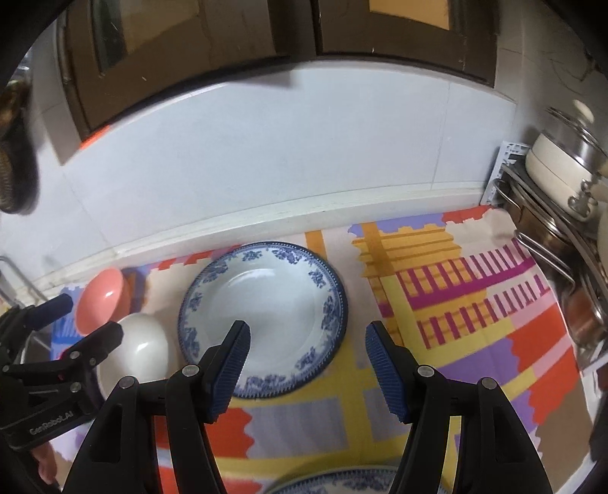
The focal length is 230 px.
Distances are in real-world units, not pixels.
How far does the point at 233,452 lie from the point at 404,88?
1.518 feet

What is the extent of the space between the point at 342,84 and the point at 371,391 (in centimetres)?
34.0

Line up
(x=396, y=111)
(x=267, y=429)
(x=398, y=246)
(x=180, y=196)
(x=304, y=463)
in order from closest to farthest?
(x=304, y=463) < (x=267, y=429) < (x=396, y=111) < (x=180, y=196) < (x=398, y=246)

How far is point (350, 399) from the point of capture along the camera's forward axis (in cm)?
20.9

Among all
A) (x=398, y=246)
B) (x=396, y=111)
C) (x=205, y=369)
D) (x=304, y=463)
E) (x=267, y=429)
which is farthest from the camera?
(x=398, y=246)

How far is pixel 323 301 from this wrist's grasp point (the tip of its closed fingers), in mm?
150

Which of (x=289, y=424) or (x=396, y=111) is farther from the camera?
(x=396, y=111)

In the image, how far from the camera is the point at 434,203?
35.2cm

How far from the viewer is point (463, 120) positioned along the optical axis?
25.0cm

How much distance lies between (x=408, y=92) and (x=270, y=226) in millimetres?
273

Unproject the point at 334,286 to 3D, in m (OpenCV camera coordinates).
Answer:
(0.032, 0.030, 0.285)

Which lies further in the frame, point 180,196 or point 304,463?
point 180,196

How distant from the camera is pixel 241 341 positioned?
0.101 m

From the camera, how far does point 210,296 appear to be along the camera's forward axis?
11.72 inches

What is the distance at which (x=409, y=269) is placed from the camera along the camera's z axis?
304mm

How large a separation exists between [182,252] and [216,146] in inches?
7.13

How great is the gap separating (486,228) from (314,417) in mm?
412

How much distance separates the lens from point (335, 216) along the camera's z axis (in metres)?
0.345

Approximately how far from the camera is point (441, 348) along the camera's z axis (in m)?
0.229

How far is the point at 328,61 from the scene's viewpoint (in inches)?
7.81

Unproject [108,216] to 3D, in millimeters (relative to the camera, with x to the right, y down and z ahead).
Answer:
(-319, -73, 269)

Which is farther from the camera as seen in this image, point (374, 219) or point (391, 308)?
point (374, 219)

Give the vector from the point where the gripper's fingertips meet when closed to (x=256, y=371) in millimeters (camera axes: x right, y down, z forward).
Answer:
(-58, 84, 106)

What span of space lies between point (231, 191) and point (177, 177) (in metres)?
0.079

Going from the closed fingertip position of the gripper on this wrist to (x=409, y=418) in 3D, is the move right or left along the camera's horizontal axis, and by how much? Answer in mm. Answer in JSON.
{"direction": "right", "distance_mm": 33}

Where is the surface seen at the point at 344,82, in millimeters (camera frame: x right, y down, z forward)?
(42, -206, 209)

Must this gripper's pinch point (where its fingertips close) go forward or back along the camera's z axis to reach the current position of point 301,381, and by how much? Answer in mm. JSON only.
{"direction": "forward", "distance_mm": 87}
